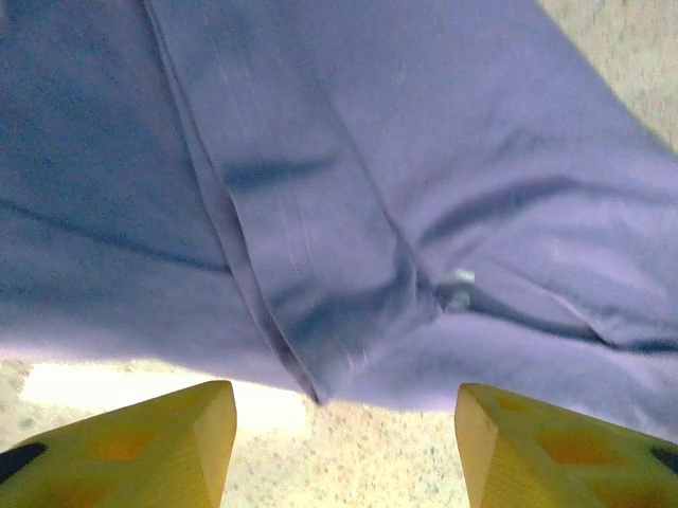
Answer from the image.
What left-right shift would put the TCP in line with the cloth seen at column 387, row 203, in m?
0.019 m right.
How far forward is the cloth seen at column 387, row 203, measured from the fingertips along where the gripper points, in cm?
11.1 cm.
